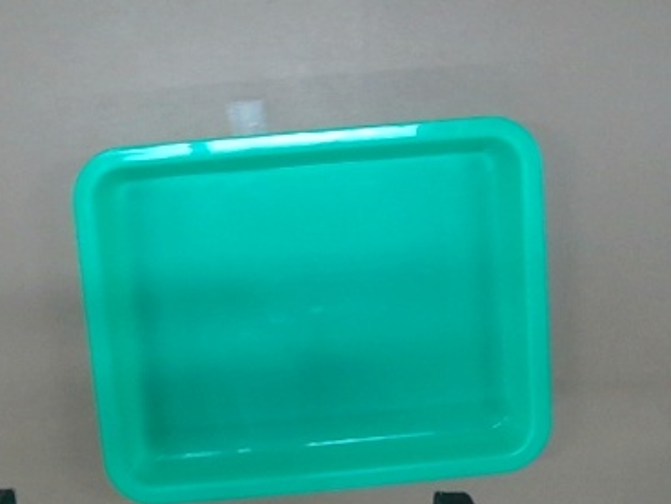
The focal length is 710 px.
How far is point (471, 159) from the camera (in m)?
0.522
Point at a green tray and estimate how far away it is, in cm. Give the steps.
Location: (311, 304)
Edges: (87, 331), (548, 291)
Size in the image = sqrt((548 - 87)**2 + (331 - 291)**2) = 463 px
True size ~ 33.0 cm
Depth = focal length * true size / size in the image = 710 * 33.0 / 463 = 50.6 cm
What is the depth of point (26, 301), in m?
0.525
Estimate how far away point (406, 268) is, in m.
0.530
